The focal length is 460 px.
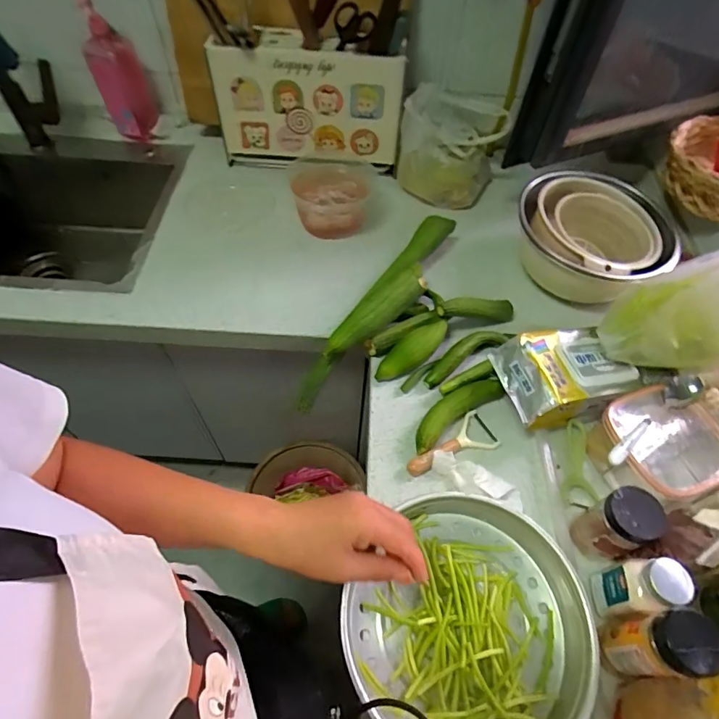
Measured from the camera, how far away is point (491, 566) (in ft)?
1.819

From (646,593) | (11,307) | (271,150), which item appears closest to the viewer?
(646,593)

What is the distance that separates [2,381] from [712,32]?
121.2 centimetres

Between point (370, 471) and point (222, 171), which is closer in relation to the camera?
point (370, 471)

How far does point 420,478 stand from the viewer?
62.3cm

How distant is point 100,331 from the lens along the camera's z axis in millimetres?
755

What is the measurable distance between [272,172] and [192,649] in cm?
92.2

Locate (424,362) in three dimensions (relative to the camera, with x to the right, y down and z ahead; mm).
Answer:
(102, 4, 722)

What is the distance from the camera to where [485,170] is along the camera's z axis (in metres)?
0.956

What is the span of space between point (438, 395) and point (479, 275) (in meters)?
0.313

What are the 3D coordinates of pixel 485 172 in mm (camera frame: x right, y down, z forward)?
(262, -390, 955)

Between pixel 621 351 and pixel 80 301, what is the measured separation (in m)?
0.830

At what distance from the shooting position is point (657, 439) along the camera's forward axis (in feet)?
1.868

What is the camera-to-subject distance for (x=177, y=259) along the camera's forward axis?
0.852m

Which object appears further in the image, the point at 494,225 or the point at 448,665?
the point at 494,225

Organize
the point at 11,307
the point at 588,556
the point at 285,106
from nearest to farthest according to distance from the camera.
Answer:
the point at 588,556
the point at 11,307
the point at 285,106

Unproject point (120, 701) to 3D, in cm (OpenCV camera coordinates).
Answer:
(-10.5, 15.1, 20.1)

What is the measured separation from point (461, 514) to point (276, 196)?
2.328 feet

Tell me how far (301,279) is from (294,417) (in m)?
0.368

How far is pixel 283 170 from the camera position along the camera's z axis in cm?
97.6

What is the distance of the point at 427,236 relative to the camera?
0.804m

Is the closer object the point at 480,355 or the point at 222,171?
the point at 480,355

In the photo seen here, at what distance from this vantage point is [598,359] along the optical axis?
626mm
